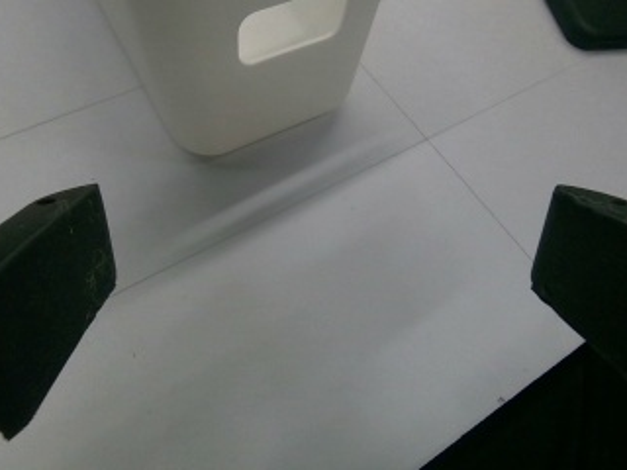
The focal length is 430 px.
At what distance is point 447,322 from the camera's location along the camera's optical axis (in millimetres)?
168

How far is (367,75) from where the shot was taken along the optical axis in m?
0.222

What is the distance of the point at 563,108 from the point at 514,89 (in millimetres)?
27

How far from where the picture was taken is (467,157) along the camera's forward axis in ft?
0.673

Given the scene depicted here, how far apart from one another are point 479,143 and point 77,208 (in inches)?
7.35

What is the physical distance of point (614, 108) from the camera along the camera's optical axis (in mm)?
229

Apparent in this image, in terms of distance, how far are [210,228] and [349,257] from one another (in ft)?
0.193

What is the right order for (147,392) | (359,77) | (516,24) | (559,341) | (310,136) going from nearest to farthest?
(147,392) → (559,341) → (310,136) → (359,77) → (516,24)

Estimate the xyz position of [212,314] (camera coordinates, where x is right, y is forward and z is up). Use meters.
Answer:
(-0.038, 0.160, -0.030)

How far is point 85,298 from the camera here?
77mm

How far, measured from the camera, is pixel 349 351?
159 millimetres

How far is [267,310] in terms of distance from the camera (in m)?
0.163

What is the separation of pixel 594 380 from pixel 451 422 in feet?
0.187

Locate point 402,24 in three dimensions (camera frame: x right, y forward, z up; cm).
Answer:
(5.0, 24.3, 12.0)

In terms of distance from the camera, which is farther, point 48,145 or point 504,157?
point 504,157

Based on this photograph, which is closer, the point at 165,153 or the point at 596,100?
the point at 165,153

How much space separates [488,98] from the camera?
0.224 metres
